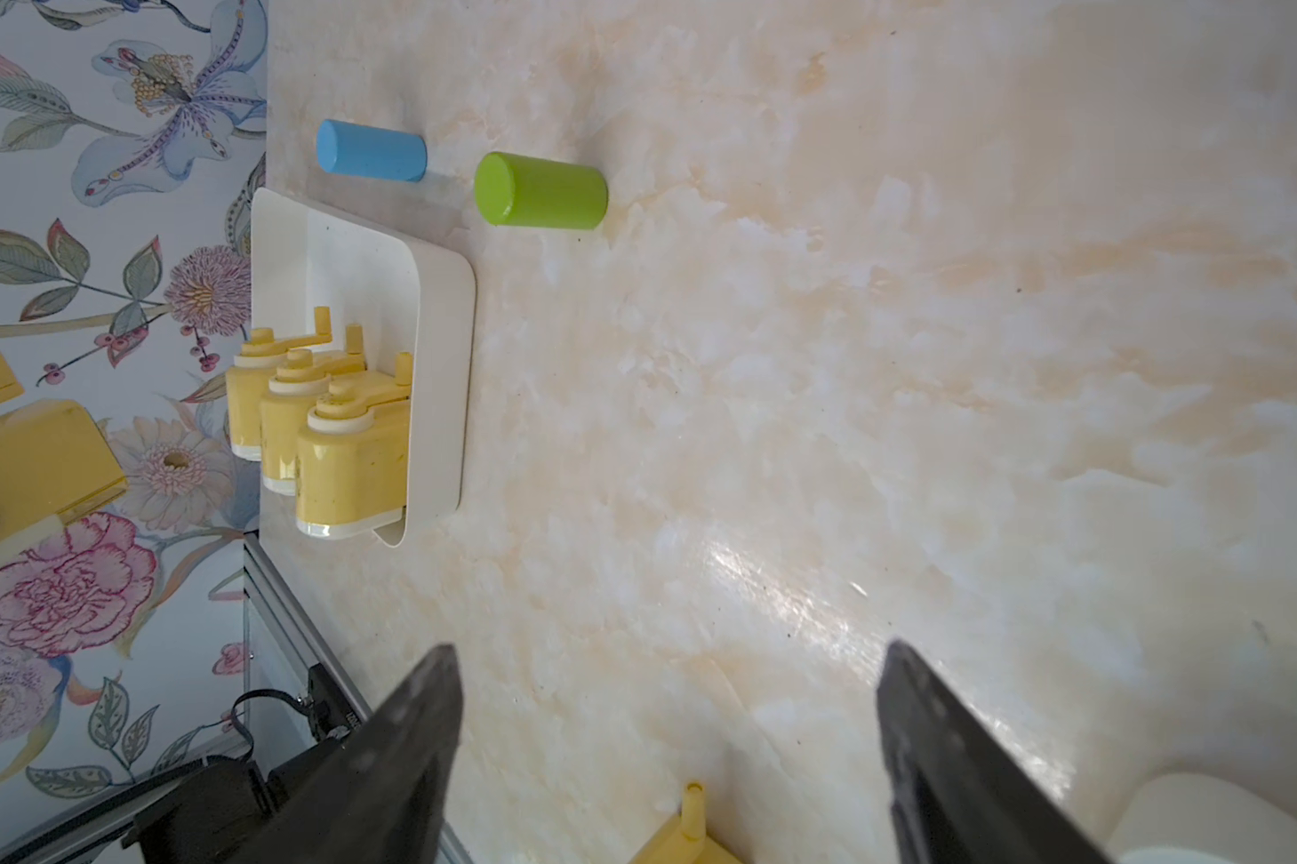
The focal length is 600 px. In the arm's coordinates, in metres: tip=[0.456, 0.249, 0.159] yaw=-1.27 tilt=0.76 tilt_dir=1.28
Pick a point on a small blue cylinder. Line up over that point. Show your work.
Small blue cylinder: at (359, 149)
Spot straight below the gripper: (928, 482)
Error right in the picture ≈ -0.318 m
Error up in the picture ≈ 0.144 m
Picture right, in the arm's axes = (cos(yaw), sin(yaw)) = (cos(-1.27), sin(-1.27)) = (0.296, -0.955)
Picture up, in the arm's axes = (-sin(yaw), cos(yaw)) = (0.955, 0.296)
Move = error right · picture right + error up · picture up = -0.318 · (0.296, -0.955) + 0.144 · (0.955, 0.296) = (0.043, 0.346) m
New position = tip + move = (0.456, 0.249) + (0.043, 0.346) = (0.499, 0.595) m
Distance to move = √(0.043² + 0.346²) = 0.349 m
Lined up already (within 0.02 m)? 0.349 ≥ 0.02, so no
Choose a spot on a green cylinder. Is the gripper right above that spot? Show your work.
Green cylinder: at (542, 194)
Spot straight below the gripper: (928, 482)
Error right in the picture ≈ -0.154 m
Error up in the picture ≈ 0.103 m
Picture right, in the arm's axes = (cos(yaw), sin(yaw)) = (cos(-1.27), sin(-1.27)) = (0.296, -0.955)
Picture up, in the arm's axes = (-sin(yaw), cos(yaw)) = (0.955, 0.296)
Move = error right · picture right + error up · picture up = -0.154 · (0.296, -0.955) + 0.103 · (0.955, 0.296) = (0.053, 0.178) m
New position = tip + move = (0.456, 0.249) + (0.053, 0.178) = (0.509, 0.427) m
Distance to move = √(0.053² + 0.178²) = 0.186 m
Lined up (within 0.02 m)? 0.186 ≥ 0.02, so no
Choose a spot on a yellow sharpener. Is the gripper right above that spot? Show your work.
Yellow sharpener: at (33, 460)
Spot straight below the gripper: (928, 482)
Error right in the picture ≈ -0.392 m
Error up in the picture ≈ -0.020 m (measured in the arm's xy plane; from this camera angle, the point appears above the landing spot)
Picture right, in the arm's axes = (cos(yaw), sin(yaw)) = (cos(-1.27), sin(-1.27)) = (0.296, -0.955)
Picture up, in the arm's axes = (-sin(yaw), cos(yaw)) = (0.955, 0.296)
Move = error right · picture right + error up · picture up = -0.392 · (0.296, -0.955) + (-0.020) · (0.955, 0.296) = (-0.135, 0.368) m
New position = tip + move = (0.456, 0.249) + (-0.135, 0.368) = (0.321, 0.617) m
Distance to move = √((-0.135)² + 0.368²) = 0.392 m
Lined up (within 0.02 m)? 0.392 ≥ 0.02, so no
